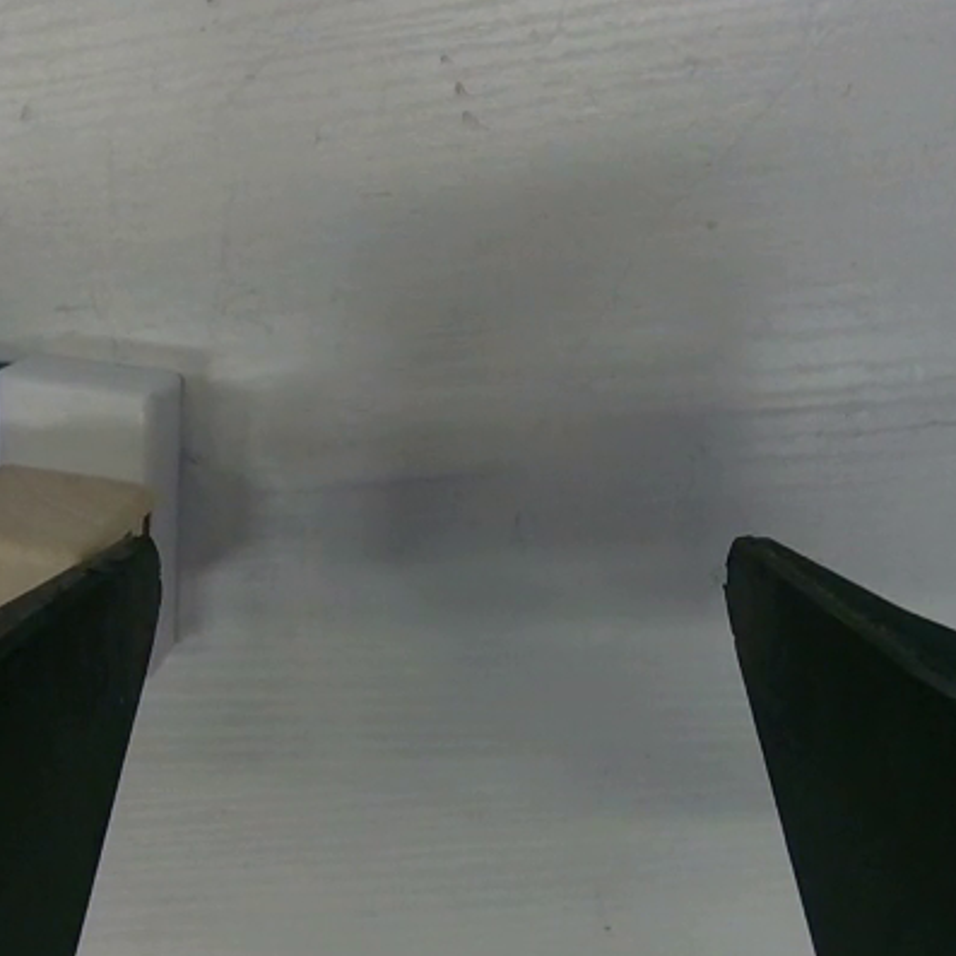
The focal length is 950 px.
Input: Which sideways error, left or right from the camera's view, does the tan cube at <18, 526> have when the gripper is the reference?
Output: left
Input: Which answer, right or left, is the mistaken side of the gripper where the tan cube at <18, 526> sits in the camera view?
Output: right
